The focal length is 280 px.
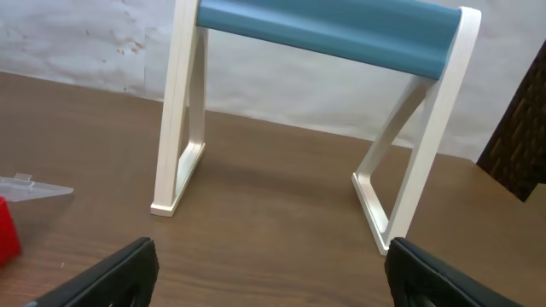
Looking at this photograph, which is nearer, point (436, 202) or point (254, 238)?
point (254, 238)

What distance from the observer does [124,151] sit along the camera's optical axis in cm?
42.2

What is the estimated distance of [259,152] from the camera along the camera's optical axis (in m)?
0.51

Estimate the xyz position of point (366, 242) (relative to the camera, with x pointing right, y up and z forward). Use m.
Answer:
(0.123, -0.113, 0.362)

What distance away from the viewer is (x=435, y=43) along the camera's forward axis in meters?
0.29

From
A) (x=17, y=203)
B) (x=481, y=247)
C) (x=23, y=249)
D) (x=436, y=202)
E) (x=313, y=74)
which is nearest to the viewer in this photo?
(x=23, y=249)

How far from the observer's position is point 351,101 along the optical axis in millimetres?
614

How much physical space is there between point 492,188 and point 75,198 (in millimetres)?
727

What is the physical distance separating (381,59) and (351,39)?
38 mm

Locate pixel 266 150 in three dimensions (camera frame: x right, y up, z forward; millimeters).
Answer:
(-9, 9, 516)

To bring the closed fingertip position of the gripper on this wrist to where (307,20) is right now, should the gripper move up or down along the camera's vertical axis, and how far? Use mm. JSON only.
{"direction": "up", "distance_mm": 167}

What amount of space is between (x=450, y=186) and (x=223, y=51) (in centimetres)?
51.9

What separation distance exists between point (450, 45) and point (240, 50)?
0.38 m

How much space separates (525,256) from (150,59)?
720 millimetres

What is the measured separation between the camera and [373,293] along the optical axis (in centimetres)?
29.6

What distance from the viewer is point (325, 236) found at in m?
0.36

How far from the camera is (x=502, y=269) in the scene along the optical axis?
0.37 m

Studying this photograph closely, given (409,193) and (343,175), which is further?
(343,175)

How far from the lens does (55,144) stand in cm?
40.2

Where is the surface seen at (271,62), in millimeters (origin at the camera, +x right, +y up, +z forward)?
(1, 190, 572)

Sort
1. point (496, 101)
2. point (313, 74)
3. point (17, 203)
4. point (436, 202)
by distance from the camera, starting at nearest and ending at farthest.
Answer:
point (17, 203), point (436, 202), point (313, 74), point (496, 101)

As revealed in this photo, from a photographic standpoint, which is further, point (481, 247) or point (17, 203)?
point (481, 247)

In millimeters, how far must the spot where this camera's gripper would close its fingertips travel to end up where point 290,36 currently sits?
239

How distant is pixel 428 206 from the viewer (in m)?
0.46

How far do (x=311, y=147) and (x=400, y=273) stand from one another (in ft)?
1.58

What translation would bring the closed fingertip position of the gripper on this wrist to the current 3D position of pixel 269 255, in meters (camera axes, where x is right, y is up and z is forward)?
(-0.003, -0.081, 0.213)

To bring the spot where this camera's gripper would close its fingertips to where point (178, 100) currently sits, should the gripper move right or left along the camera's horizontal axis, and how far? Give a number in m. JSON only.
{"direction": "left", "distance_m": 0.097}
